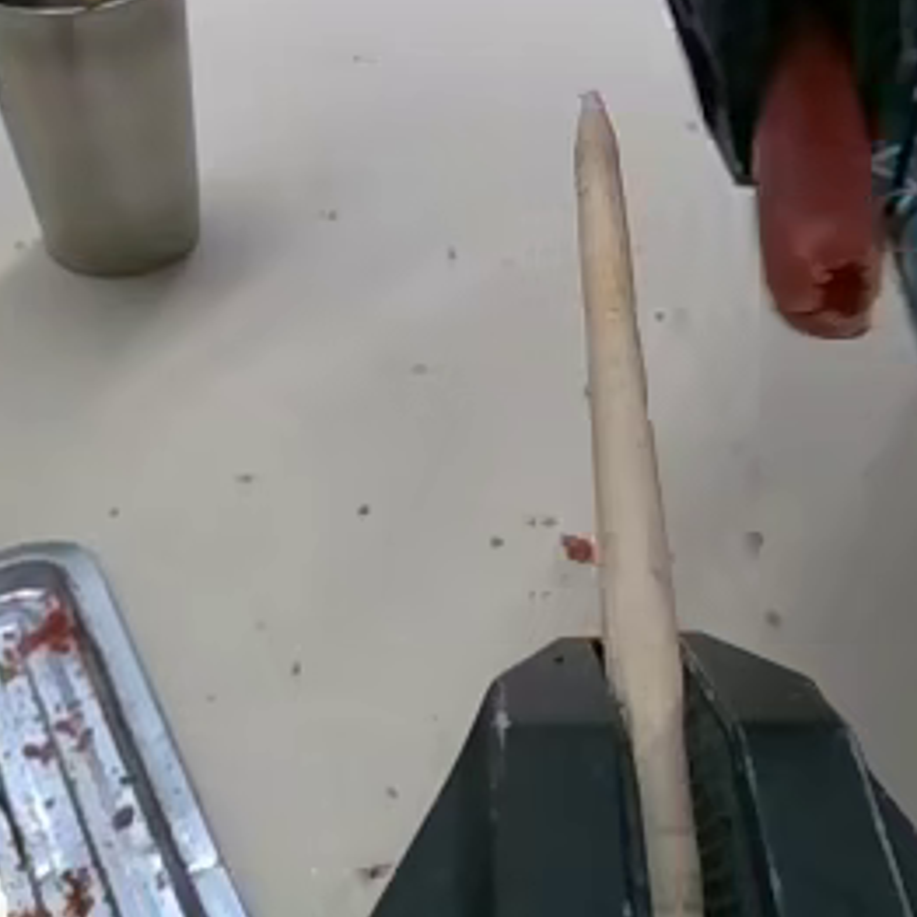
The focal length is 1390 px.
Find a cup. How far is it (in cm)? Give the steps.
Pixel: (89, 78)
Opposite edges: (4, 123), (187, 55)
Size in pixels = sqrt((187 - 4)^2 + (123 - 55)^2) = 195 px
Physical size: about 5.3 cm
Distance from the camera = focal length * physical size / size in pixels = 1390 * 5.3 / 195 = 37.8 cm
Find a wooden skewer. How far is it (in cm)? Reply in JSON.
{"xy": [631, 533], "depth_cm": 9.9}
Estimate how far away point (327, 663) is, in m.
0.306
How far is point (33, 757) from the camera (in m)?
0.282
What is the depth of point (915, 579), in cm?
33.1
